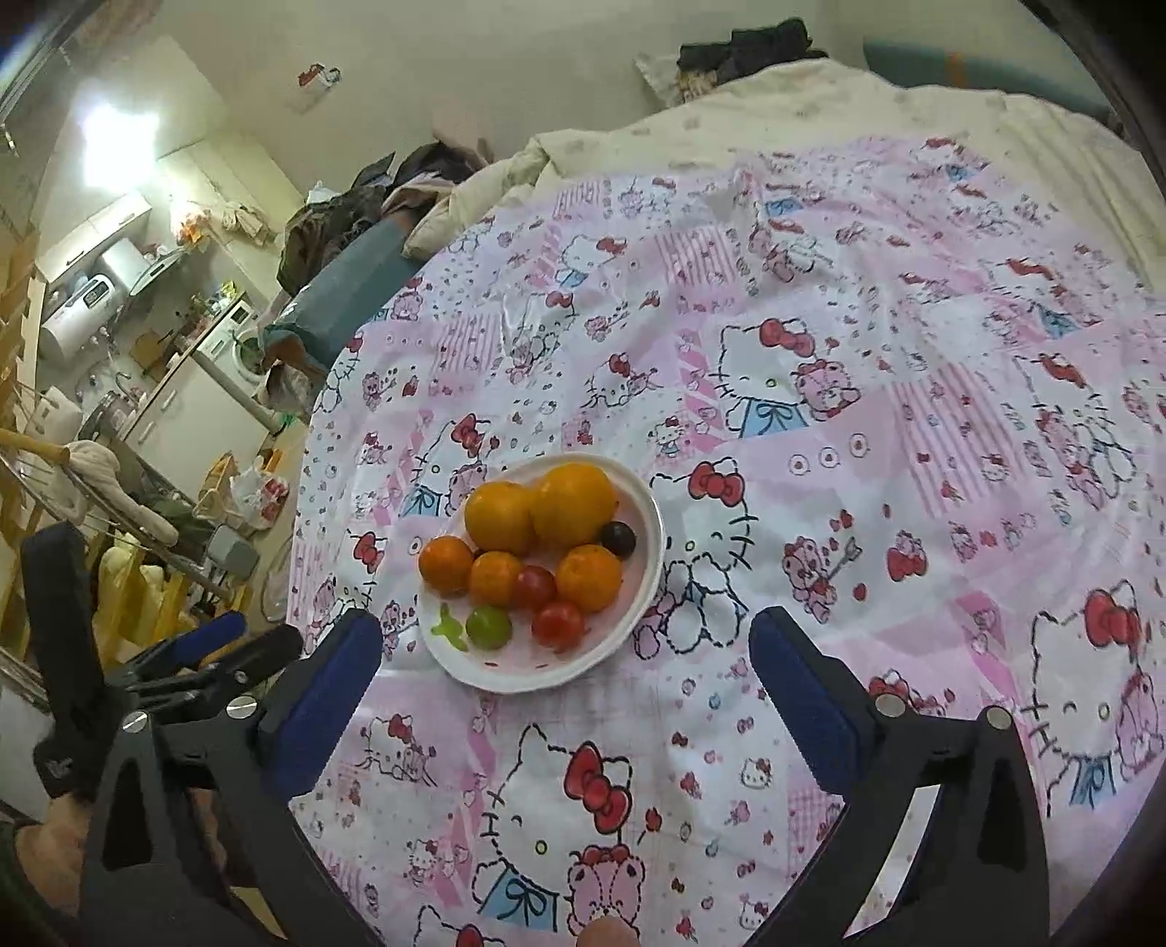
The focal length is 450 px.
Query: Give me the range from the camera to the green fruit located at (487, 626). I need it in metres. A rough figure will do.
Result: It's 0.30 m away.
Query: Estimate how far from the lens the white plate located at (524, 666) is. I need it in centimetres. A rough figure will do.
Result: Its depth is about 28 cm.
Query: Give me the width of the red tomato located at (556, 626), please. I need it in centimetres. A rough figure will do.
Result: The red tomato located at (556, 626): about 3 cm.
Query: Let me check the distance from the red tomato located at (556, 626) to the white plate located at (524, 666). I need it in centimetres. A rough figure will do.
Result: Best guess: 4 cm.
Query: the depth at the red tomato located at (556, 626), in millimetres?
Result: Roughly 273 mm from the viewpoint.
